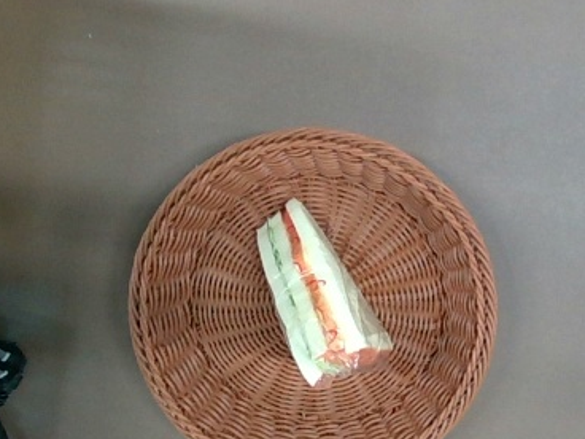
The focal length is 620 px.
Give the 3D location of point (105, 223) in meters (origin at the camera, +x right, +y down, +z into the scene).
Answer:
(-0.161, 0.004, 0.562)

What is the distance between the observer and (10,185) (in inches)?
22.41

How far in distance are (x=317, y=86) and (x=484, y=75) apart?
0.466ft

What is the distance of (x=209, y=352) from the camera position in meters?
0.548

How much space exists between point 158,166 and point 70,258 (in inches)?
4.49

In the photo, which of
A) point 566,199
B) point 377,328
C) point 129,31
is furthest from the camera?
point 129,31

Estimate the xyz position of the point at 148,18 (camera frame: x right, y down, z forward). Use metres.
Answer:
(-0.118, -0.168, 0.543)

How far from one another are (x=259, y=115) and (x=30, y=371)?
311 mm

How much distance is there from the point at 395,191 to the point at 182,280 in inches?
7.69

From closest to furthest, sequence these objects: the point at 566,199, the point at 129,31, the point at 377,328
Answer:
the point at 377,328 < the point at 566,199 < the point at 129,31

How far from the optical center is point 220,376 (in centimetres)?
54.9

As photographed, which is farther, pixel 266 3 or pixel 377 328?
pixel 266 3

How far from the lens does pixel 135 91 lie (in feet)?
1.803

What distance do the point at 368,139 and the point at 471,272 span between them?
13.4cm

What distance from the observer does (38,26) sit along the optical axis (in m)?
0.555

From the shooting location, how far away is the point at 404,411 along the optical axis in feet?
1.702

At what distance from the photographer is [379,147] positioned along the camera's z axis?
1.557ft

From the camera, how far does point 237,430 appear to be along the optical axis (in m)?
0.530

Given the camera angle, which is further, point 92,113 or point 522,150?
point 92,113

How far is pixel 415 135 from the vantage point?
0.524 metres

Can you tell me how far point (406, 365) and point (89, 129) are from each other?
341 mm

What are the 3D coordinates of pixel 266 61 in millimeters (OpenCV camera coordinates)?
(-20, -133, 534)
